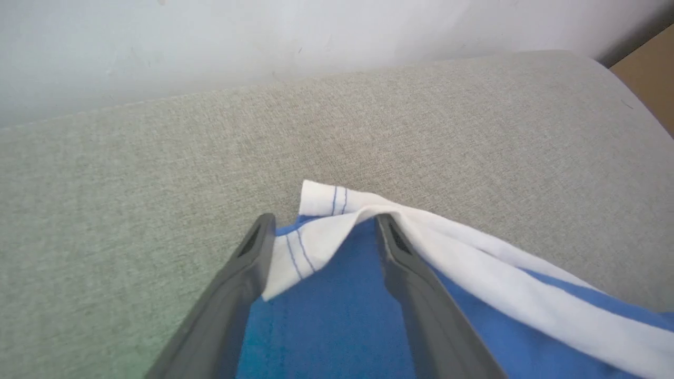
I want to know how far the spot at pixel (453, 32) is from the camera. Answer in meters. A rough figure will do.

0.33 meters, roughly.

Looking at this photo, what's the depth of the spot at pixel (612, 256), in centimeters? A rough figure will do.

I'd estimate 16 centimeters.

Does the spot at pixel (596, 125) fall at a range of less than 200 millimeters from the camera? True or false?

false

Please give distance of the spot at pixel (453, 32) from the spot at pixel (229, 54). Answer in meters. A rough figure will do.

Somewhere around 0.28 meters.

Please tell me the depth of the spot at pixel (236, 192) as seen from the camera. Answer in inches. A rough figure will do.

Its depth is about 5 inches.

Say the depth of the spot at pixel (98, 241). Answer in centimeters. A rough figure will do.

It's 10 centimeters away.

